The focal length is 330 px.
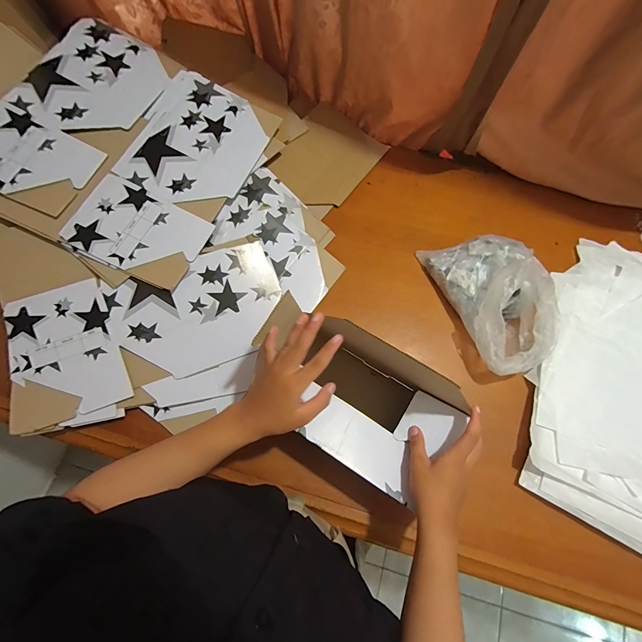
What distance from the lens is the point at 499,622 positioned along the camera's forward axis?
1075 mm

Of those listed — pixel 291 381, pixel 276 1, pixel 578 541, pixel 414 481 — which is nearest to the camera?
pixel 291 381

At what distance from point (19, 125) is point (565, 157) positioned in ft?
3.345

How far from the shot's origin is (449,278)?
603 millimetres

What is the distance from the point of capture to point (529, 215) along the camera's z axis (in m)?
0.709

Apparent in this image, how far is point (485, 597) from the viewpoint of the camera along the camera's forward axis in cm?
111.4

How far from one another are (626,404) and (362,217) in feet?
1.866

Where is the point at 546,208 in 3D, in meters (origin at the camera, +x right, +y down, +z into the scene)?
(0.500, -0.249, 0.724)

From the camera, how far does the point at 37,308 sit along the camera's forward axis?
51.9cm

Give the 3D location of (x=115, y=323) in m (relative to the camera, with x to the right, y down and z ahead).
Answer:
(-0.334, 0.004, 0.533)

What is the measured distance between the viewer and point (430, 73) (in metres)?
0.577

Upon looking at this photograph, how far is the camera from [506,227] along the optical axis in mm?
695

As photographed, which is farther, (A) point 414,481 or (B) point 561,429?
(B) point 561,429

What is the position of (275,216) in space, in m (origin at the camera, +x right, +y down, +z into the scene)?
(-0.087, -0.201, 0.629)

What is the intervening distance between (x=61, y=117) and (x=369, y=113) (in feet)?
1.937

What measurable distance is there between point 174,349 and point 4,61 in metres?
0.759

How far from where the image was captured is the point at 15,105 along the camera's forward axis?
0.557m

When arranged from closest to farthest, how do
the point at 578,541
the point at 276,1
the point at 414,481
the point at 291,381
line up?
the point at 291,381 < the point at 414,481 < the point at 578,541 < the point at 276,1

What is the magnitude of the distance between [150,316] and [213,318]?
100 millimetres

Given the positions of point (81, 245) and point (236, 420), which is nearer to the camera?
point (236, 420)

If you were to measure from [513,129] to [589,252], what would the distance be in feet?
0.954

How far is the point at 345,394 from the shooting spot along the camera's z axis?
22.80 inches

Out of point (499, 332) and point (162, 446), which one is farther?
point (499, 332)
